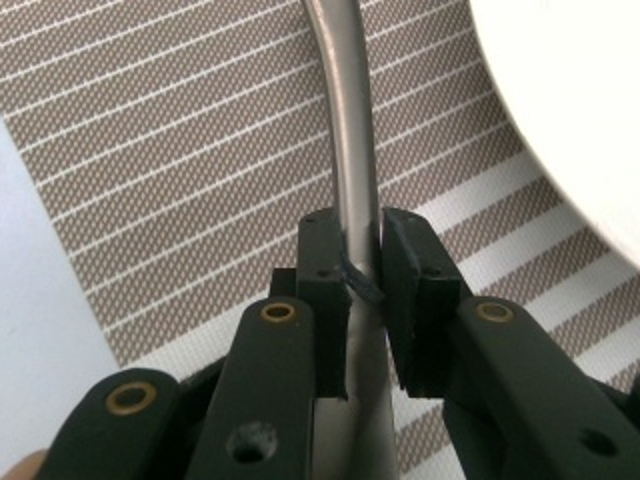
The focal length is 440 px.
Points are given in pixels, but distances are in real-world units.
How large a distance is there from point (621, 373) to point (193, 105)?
0.555 feet

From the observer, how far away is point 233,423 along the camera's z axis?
51mm

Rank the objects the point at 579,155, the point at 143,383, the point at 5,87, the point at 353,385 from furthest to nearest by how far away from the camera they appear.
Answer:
1. the point at 5,87
2. the point at 579,155
3. the point at 353,385
4. the point at 143,383

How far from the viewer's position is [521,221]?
15.1cm

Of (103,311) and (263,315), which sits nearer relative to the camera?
(263,315)

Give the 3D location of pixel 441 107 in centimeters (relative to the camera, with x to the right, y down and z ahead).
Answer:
(4.4, -4.8, 15.7)

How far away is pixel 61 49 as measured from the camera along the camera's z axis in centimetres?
14.8

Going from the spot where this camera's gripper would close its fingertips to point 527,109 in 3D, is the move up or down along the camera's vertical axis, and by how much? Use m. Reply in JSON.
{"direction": "up", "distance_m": 0.038}

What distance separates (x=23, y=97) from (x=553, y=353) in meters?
0.167

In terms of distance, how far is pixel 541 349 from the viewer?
6.5 centimetres

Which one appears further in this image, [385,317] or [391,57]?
[391,57]

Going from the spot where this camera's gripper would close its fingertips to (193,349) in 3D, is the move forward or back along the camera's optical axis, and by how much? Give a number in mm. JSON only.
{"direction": "forward", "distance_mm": 19}

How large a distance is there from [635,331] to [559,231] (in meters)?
0.041

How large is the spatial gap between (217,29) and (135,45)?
2.9 cm

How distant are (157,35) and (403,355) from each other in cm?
13.8

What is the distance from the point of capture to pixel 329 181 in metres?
0.147

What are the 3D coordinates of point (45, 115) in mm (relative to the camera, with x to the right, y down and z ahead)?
(-91, -41, 142)

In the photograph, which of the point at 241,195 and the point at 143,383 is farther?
the point at 241,195

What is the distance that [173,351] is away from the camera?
0.130 m

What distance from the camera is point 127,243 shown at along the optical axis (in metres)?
0.136

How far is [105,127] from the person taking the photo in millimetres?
143

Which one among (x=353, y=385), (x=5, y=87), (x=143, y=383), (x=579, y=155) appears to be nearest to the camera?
(x=143, y=383)

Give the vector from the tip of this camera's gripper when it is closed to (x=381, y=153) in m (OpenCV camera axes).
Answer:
(0.012, -0.032, 0.039)

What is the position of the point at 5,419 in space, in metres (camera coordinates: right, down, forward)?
(-0.090, 0.051, 0.122)

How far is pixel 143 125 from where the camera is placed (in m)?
0.145

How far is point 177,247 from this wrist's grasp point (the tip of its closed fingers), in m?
0.060

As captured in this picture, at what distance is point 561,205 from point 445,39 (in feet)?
0.246
